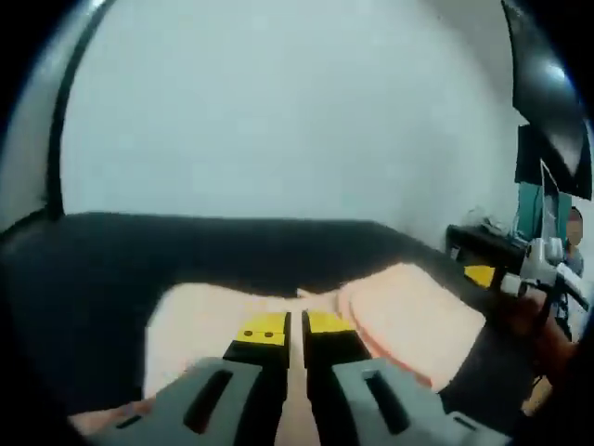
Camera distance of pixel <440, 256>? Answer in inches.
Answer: 17.3 in
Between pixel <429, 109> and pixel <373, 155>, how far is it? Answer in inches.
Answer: 17.2 in
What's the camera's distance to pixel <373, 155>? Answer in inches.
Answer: 25.3 in
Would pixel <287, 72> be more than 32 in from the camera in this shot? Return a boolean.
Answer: false
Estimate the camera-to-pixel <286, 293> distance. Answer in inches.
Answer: 9.7 in
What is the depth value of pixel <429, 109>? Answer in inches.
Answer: 25.6 in
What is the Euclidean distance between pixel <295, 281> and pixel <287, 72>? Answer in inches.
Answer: 21.8 in
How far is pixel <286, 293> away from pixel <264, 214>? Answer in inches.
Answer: 14.6 in
